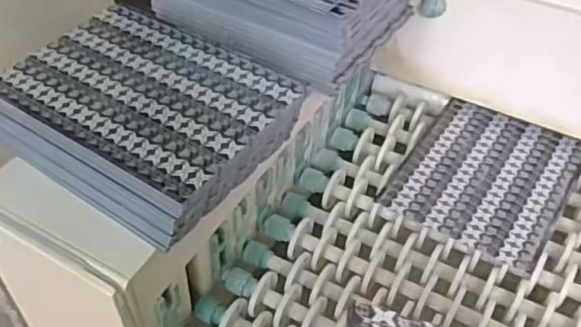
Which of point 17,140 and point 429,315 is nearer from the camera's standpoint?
point 17,140

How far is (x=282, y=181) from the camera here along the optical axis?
56.5cm

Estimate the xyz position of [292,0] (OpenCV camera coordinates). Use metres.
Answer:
(0.000, -0.126, 0.485)

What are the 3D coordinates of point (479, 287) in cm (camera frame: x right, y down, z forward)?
(15.8, 10.6, 51.2)

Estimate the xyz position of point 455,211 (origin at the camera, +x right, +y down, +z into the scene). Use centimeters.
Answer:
(14.7, 4.5, 54.9)

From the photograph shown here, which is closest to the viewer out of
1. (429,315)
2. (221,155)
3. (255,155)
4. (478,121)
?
(221,155)

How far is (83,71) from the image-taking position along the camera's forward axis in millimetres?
447

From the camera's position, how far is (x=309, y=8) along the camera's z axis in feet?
1.568

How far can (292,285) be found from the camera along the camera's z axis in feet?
1.652

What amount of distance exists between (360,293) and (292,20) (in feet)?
0.764

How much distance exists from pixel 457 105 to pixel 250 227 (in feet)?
0.881

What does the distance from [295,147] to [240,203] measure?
9.8 centimetres

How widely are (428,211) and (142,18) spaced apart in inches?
11.78

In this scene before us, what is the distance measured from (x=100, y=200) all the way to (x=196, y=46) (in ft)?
0.484

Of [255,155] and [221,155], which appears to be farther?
[255,155]

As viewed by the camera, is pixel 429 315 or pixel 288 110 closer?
pixel 288 110

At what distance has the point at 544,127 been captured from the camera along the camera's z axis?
634mm

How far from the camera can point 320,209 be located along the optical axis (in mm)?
576

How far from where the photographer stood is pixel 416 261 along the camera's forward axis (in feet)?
1.738

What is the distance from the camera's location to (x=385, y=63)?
656 millimetres

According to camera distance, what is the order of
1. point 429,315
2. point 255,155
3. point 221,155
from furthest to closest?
point 429,315
point 255,155
point 221,155

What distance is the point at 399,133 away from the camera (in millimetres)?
644

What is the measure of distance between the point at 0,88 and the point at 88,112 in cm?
7.5
